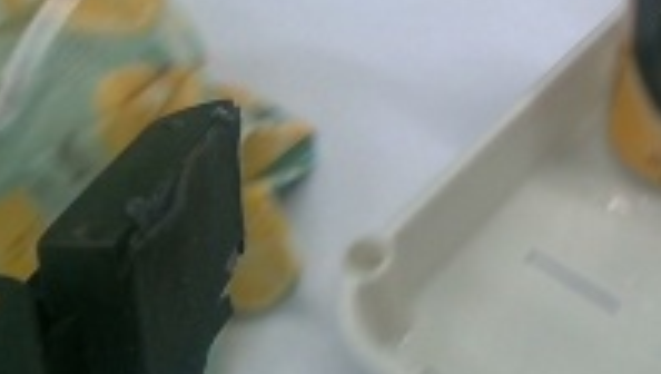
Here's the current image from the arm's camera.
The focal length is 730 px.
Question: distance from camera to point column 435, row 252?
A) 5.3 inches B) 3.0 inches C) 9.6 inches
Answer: C)

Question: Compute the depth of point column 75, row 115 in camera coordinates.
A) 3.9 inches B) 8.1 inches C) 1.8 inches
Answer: B)

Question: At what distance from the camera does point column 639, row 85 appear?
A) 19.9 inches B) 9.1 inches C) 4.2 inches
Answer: B)

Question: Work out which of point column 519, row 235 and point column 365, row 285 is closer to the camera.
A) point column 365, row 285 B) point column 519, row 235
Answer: A)

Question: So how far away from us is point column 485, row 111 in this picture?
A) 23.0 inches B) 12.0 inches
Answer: B)

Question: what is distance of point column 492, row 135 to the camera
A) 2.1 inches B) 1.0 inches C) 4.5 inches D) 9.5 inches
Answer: D)

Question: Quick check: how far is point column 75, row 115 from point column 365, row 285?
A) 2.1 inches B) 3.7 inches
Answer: B)

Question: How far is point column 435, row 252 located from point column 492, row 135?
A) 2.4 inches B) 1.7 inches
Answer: B)

